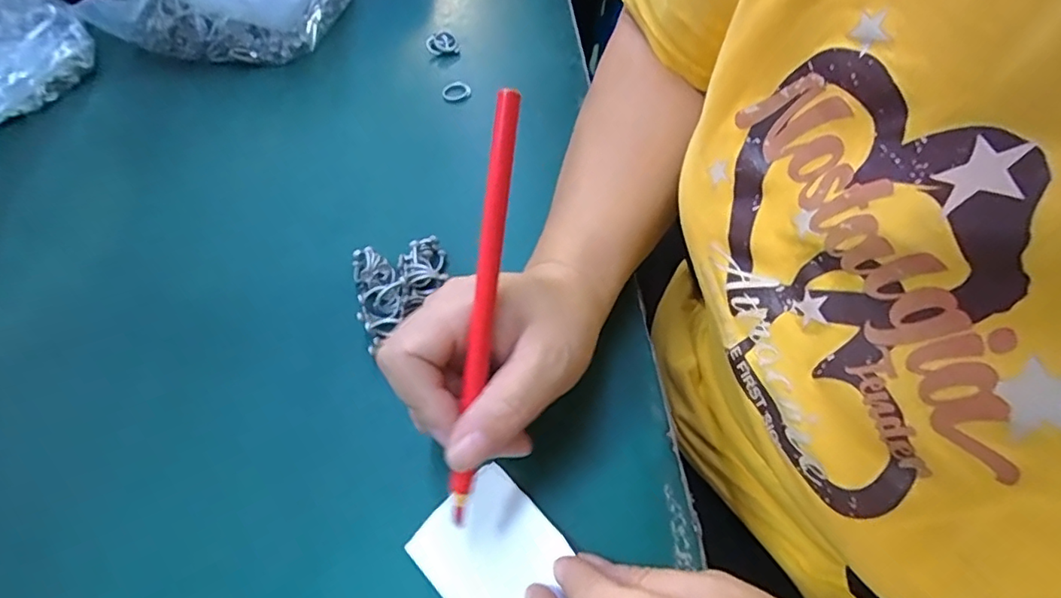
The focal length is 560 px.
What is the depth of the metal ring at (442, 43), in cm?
45.5
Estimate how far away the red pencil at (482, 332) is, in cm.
21.3
